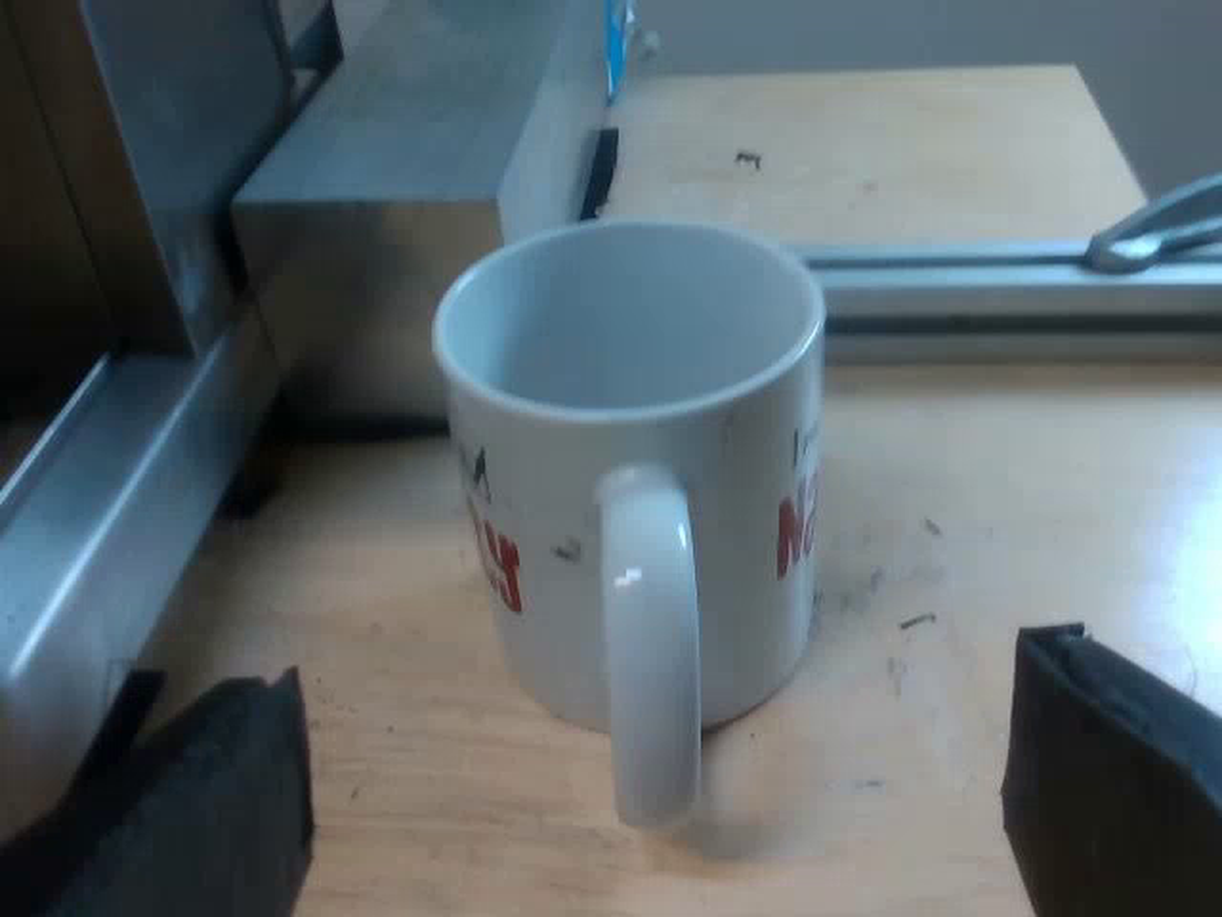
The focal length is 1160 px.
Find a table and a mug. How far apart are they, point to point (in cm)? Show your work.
Table: at (1032, 516), depth ≈ 32.8 cm
Mug: at (631, 478), depth ≈ 22.0 cm
Gap across the image ≈ 11.3 cm
Depth gap = 32.8 - 22.0 = 10.8 cm
Straight-line distance = √(gap across the image² + depth gap²) = √(11.3² + 10.8²) = 15.6 cm
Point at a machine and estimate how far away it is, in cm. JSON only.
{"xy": [115, 478], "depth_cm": 28.0}
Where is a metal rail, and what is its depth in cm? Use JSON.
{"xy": [1012, 287], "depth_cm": 37.2}
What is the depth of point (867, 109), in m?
0.564
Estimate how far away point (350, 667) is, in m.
0.300
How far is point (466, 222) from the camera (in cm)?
33.5
